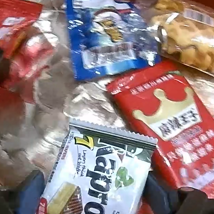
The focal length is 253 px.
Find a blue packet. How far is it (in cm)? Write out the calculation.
Location: (103, 34)
Endpoints: (69, 38), (147, 29)
Apparent size = √((147 - 69)² + (38 - 29)²) = 79 px
Physical size ≈ 6.6 cm
Depth = focal length · physical size / apparent size = 253 · 6.6 / 79 = 21.1 cm
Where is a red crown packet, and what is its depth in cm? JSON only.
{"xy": [175, 125], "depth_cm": 17.3}
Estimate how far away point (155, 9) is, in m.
0.197
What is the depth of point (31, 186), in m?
0.113
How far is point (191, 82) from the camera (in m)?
0.196
